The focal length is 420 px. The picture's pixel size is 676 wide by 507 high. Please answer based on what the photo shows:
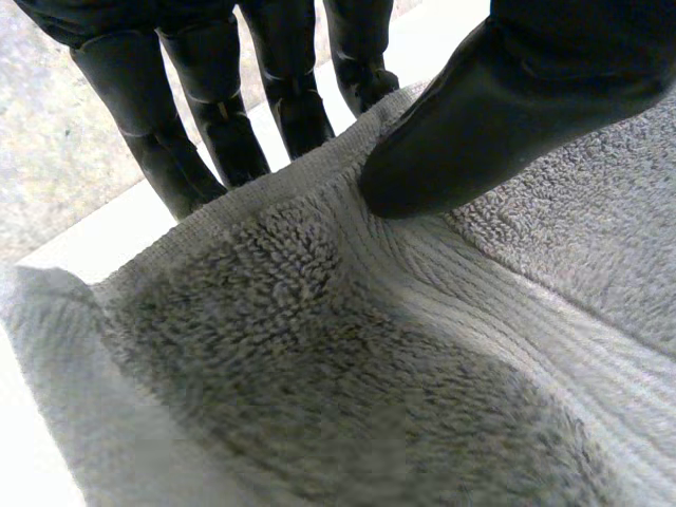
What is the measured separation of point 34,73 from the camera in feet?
1.616

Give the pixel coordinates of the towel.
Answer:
[349, 370]

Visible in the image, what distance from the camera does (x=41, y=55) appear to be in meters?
0.492

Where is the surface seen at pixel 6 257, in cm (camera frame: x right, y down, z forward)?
(-42.3, 0.0, 52.3)

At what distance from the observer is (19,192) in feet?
1.685

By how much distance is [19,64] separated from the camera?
48.3 cm

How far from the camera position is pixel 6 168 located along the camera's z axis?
0.501 m

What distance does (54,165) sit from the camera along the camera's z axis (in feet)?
1.731

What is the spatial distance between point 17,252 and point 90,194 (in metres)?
0.114

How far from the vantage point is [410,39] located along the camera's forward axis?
0.620 metres

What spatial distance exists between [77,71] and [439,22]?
51.2 centimetres

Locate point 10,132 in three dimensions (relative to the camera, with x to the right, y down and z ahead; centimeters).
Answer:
(-39.5, -15.0, 49.3)

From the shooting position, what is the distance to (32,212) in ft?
1.729
